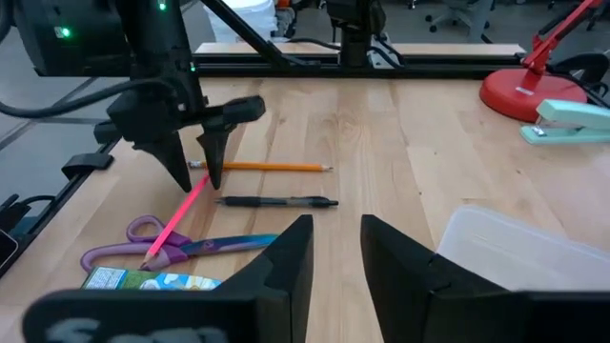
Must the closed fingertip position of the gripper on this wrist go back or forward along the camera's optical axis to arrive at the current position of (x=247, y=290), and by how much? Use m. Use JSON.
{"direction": "back", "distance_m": 0.052}

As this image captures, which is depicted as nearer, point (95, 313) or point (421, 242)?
point (95, 313)

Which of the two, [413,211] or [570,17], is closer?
[413,211]

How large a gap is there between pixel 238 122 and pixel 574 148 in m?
0.45

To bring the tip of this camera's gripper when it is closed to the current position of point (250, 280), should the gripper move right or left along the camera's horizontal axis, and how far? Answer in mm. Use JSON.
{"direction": "left", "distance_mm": 22}

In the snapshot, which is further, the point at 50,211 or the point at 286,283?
the point at 50,211

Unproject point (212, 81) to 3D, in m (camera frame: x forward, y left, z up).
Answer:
(0.592, 0.180, 0.177)

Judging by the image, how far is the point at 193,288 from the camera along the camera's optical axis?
0.26 meters

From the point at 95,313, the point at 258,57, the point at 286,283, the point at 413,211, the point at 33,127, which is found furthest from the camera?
the point at 33,127

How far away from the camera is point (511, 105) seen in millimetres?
470

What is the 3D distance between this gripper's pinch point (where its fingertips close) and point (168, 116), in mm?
213

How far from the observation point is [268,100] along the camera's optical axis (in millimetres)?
533

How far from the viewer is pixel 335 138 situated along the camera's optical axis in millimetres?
446

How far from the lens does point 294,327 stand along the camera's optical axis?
0.06m

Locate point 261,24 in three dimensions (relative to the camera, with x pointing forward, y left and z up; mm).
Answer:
(2038, 294, 992)

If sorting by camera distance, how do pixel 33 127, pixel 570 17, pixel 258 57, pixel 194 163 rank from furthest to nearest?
pixel 33 127, pixel 258 57, pixel 570 17, pixel 194 163

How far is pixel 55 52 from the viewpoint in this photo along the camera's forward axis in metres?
0.22

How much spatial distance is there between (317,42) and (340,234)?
51.7 centimetres

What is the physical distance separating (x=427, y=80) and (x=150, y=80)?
0.49 meters

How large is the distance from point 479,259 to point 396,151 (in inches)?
6.87

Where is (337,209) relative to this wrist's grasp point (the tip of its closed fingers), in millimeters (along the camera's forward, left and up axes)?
(239, -25, -21)

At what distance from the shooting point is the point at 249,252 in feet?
1.01

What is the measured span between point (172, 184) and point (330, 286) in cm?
23.2

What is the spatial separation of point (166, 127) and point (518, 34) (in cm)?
372.0

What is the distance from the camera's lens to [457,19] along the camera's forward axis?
10.513 ft

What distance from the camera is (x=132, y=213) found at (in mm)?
349

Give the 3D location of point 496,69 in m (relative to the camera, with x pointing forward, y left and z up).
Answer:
(0.567, -0.352, 0.194)
